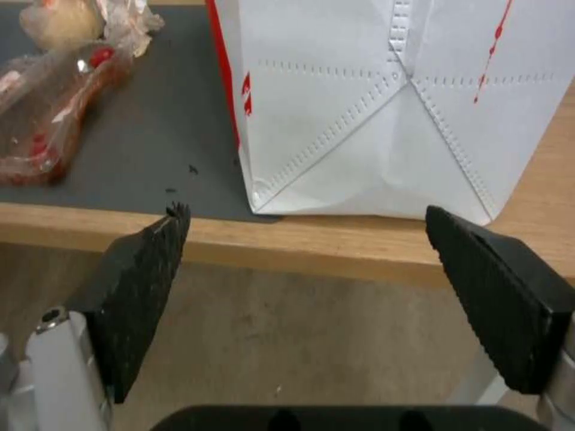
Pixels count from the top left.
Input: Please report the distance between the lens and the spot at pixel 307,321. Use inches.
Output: The depth is 39.7 inches.
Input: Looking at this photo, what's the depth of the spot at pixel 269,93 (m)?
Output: Maybe 0.194 metres.
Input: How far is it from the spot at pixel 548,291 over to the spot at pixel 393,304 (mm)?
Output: Straight line: 1049 millimetres.
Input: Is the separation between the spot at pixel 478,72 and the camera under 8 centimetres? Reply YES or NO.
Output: NO
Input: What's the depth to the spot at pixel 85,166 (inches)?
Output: Looks like 12.1 inches.
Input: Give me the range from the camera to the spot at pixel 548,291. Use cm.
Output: It's roughly 7.6 centimetres from the lens.
